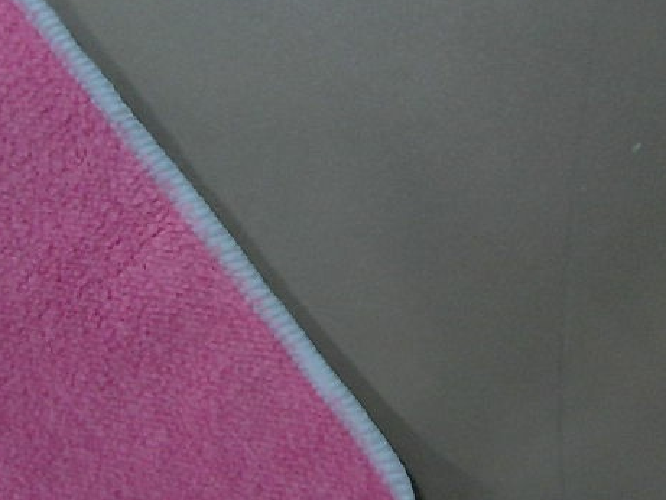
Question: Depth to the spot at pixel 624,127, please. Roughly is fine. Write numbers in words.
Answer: Fifteen centimetres.

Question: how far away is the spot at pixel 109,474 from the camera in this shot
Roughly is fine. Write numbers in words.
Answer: Eighteen centimetres.

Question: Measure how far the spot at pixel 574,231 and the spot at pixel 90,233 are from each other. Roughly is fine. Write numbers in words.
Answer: Twelve centimetres.

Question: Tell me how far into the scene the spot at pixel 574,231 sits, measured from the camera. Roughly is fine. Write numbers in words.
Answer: Fifteen centimetres.

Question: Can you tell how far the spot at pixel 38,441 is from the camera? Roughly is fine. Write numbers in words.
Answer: Eighteen centimetres.

